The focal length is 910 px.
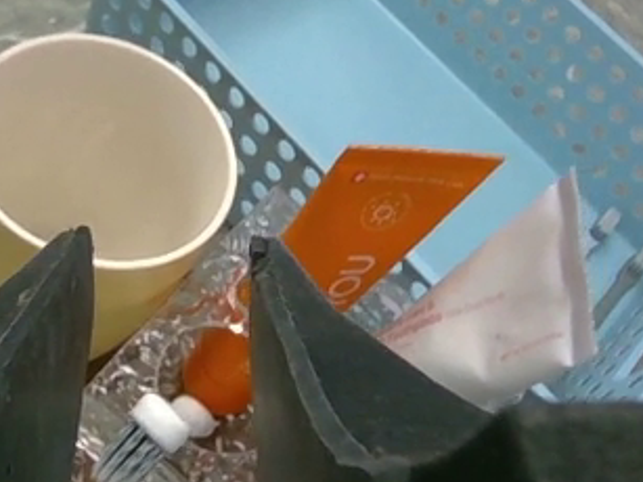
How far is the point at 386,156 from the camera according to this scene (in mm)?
221

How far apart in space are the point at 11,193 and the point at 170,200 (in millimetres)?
56

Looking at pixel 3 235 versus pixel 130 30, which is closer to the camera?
pixel 3 235

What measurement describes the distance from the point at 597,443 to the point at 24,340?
0.238 feet

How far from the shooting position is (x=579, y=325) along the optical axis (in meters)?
0.21

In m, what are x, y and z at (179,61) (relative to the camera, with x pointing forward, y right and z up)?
(0.374, -0.060, 0.075)

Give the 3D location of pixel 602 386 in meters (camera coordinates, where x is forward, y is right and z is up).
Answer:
(0.402, 0.114, -0.059)

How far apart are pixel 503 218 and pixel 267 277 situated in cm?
38.2

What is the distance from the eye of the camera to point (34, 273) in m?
0.12

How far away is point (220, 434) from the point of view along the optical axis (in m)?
0.26

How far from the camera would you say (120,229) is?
0.32 metres

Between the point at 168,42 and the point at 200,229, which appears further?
the point at 168,42

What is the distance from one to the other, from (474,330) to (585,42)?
0.29 metres

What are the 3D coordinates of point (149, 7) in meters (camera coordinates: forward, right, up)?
(0.366, -0.071, 0.097)

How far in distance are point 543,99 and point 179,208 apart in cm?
28.4

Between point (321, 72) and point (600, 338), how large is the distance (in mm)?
192

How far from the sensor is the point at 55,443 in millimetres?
113

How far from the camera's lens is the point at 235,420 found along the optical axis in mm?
267

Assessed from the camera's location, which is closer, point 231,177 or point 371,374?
point 371,374

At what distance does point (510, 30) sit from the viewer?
499 mm

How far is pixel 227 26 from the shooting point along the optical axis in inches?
18.74

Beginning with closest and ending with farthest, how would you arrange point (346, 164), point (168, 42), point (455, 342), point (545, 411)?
point (545, 411), point (346, 164), point (455, 342), point (168, 42)

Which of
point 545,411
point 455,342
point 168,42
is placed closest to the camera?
point 545,411
